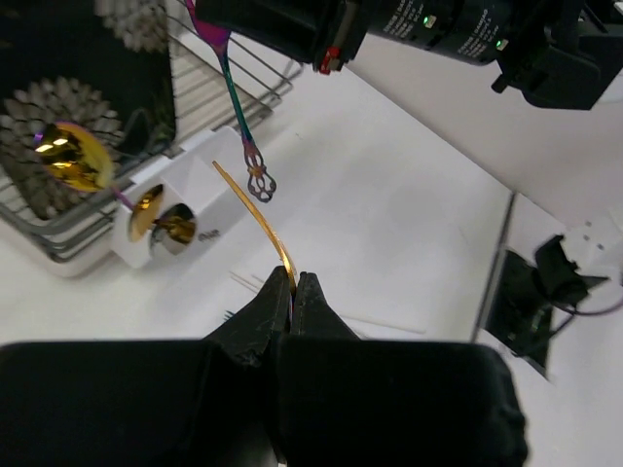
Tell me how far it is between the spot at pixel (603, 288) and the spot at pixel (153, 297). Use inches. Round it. Roughly 33 inches.
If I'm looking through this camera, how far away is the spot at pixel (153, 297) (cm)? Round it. It's 43 centimetres away.
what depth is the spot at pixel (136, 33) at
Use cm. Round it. Maybe 37 centimetres.
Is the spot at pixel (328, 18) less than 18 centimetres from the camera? no
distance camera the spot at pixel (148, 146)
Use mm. Estimated at 451 millimetres.
